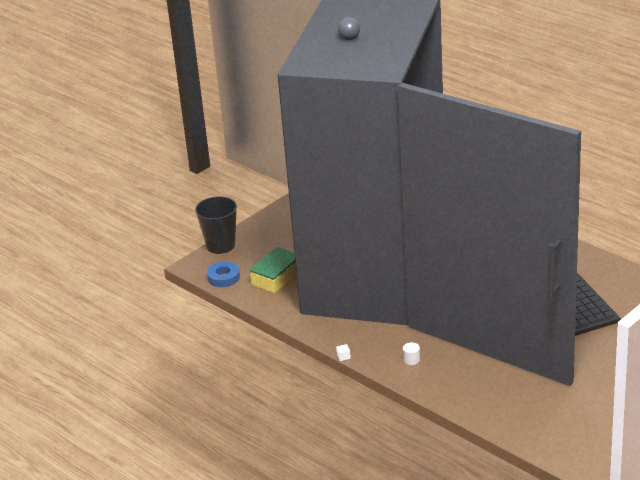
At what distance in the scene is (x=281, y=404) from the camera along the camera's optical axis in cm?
398.9

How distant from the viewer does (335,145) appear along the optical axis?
288.2 cm

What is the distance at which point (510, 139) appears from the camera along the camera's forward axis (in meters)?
2.669

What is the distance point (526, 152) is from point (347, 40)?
468mm

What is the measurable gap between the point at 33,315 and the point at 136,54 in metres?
1.637

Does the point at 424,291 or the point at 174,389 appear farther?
the point at 174,389

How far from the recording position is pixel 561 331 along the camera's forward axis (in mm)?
2825

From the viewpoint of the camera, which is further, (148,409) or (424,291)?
(148,409)

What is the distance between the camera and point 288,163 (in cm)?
293.3

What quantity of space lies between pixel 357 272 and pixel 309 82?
0.428m

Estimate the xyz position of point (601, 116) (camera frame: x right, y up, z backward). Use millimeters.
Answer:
(946, 415, -5119)

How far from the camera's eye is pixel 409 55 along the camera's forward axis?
2858 millimetres

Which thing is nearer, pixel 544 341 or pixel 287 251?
pixel 544 341

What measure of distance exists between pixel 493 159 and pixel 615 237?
1.898m

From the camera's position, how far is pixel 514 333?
2.901 m

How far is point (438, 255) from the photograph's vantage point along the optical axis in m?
2.918

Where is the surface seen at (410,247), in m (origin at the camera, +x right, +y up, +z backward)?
(0.175, -0.015, -2.952)
